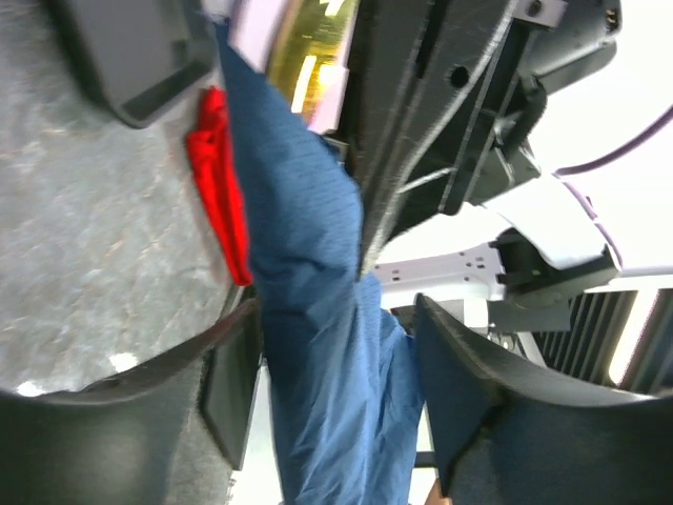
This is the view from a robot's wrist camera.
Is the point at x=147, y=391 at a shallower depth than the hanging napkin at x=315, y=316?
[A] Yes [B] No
A

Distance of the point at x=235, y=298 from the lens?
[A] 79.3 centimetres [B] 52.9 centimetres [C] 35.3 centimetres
B

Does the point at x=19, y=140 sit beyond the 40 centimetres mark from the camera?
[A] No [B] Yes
A

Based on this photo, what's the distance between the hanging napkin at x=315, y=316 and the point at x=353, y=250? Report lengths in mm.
21 millimetres

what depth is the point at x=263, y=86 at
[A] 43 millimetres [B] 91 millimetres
B

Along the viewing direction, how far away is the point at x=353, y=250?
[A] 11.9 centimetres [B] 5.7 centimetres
A

